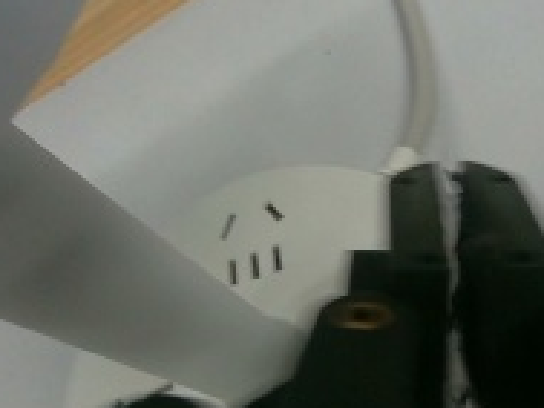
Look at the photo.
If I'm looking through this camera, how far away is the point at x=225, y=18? 267 millimetres.
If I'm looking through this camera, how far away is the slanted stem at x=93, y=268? 95 millimetres.
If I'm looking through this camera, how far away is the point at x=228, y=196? 182 millimetres.
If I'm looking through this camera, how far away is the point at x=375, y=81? 217 millimetres.
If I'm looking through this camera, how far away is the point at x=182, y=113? 251 millimetres.
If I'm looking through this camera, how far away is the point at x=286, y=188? 174 millimetres.
